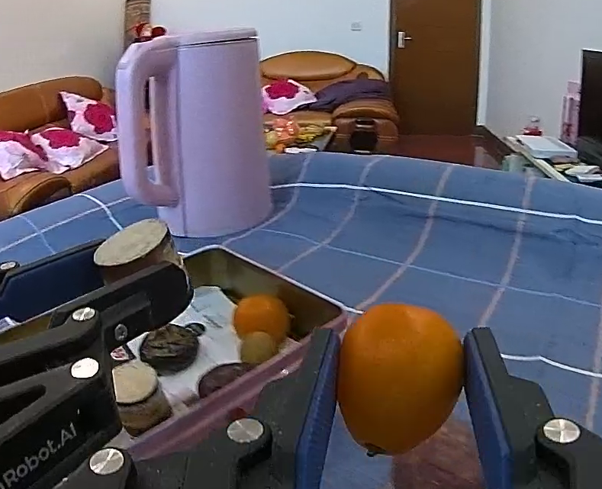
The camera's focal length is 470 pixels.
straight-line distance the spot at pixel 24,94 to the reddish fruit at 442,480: 3.2 m.
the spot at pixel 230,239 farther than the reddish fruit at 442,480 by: 0.3 m.
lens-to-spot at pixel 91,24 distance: 3.5 m.
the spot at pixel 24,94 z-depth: 2.5 m.
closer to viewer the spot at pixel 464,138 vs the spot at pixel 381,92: The spot at pixel 381,92.
